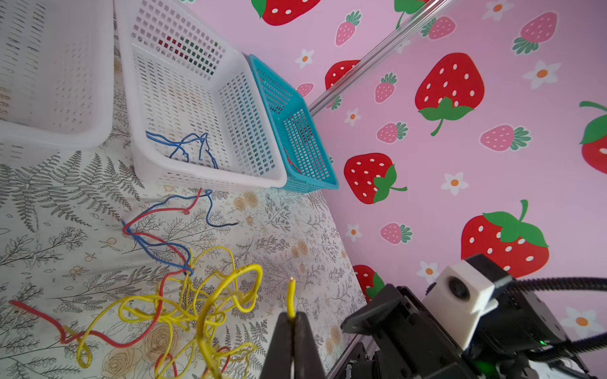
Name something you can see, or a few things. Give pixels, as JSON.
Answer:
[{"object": "yellow cable", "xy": [291, 295]}]

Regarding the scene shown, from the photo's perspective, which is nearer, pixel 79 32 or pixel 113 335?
pixel 113 335

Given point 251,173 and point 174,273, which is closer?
point 174,273

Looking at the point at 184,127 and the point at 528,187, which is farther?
the point at 528,187

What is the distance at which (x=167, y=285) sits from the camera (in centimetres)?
27.9

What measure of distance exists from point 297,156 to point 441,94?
18.38 inches

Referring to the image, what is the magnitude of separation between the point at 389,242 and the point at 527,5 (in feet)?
2.233

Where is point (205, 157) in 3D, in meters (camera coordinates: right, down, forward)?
(-0.193, -0.057, 0.427)

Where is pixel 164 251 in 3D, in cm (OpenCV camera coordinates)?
(-19.3, 8.1, 29.5)

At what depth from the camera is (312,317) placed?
47.3 cm

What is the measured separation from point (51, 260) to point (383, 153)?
2.600 feet

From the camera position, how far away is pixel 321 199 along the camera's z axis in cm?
78.6

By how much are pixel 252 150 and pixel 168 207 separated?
0.202 meters

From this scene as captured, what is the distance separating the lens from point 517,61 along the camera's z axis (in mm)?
610

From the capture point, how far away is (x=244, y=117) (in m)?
0.499

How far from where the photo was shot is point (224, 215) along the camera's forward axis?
1.333ft

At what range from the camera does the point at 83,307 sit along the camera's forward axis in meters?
0.210

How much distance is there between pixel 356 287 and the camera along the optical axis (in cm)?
69.6
